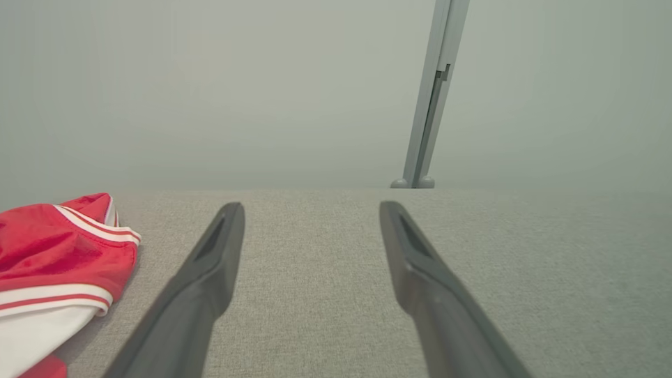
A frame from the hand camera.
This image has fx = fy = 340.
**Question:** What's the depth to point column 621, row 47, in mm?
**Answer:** 743 mm

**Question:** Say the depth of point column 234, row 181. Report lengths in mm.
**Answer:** 766 mm

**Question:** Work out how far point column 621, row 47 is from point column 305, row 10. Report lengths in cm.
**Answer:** 68.5 cm

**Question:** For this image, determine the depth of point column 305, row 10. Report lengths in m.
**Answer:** 0.624 m

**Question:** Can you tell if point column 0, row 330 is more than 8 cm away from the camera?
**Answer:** yep

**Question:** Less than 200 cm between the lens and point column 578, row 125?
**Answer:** yep

